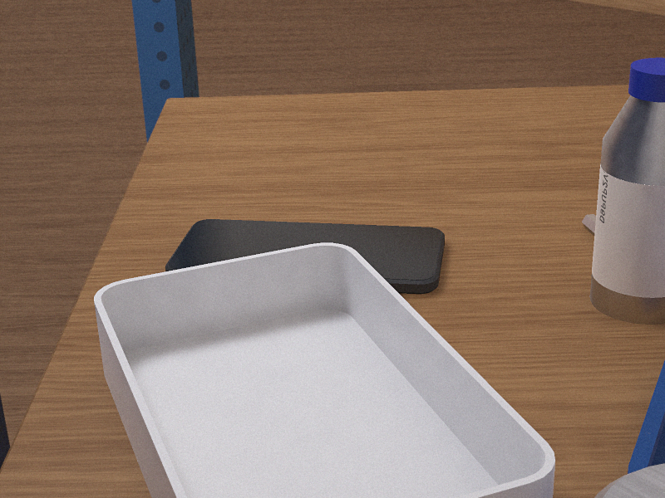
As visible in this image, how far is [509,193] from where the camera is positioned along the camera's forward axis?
697 millimetres

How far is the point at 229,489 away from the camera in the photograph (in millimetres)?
424

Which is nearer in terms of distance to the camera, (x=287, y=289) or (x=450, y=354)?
(x=450, y=354)

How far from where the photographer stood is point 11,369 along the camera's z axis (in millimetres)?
1752

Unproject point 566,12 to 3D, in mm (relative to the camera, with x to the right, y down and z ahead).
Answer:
(836, -845, 3881)

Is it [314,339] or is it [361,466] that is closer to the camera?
[361,466]

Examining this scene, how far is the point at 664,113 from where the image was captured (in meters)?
0.502

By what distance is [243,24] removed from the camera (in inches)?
152.12

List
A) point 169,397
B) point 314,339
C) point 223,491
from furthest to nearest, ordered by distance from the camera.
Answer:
point 314,339 > point 169,397 > point 223,491

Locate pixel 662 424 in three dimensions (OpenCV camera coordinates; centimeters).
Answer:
(13.5, 7.2, 44.6)

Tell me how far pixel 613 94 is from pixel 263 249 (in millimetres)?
401

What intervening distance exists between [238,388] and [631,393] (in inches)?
6.90

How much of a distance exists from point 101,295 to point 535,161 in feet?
1.182

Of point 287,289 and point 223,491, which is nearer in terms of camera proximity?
point 223,491

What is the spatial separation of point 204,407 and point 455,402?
0.364 feet

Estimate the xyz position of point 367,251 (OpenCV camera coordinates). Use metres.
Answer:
(0.020, 0.002, 0.605)

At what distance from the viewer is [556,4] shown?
4005 millimetres

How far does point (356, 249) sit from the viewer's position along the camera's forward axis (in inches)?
23.96

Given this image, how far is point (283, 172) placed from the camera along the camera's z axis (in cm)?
74.4

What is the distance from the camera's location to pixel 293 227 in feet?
2.097

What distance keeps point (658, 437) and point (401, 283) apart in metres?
0.173

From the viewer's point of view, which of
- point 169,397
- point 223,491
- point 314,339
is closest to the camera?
point 223,491

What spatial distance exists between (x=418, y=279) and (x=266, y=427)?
0.478 feet
